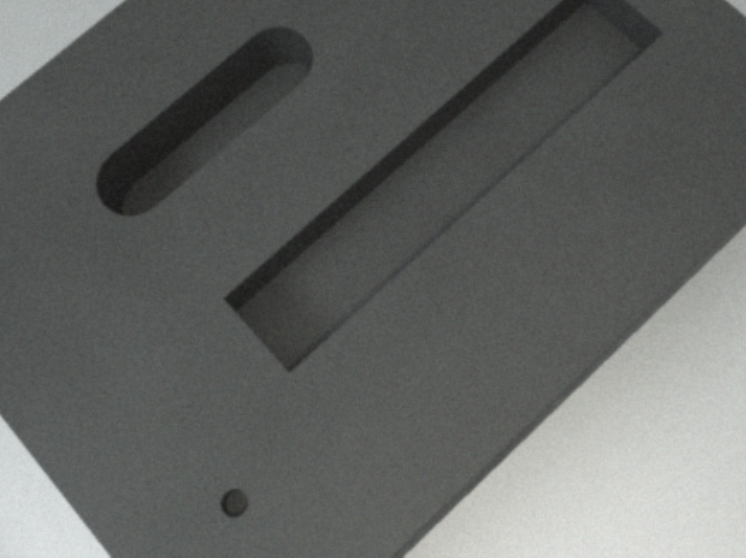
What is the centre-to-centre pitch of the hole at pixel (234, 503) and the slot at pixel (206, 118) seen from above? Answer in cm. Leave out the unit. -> 9.4
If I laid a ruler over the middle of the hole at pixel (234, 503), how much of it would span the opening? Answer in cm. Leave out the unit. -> 0.6
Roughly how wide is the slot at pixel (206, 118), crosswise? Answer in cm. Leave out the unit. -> 1.9
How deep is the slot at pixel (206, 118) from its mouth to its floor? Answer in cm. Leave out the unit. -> 2.0
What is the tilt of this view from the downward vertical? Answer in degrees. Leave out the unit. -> 16
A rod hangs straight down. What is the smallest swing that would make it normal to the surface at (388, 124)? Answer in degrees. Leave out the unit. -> 0
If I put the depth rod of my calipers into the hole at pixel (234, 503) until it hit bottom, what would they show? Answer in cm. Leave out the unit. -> 0.6
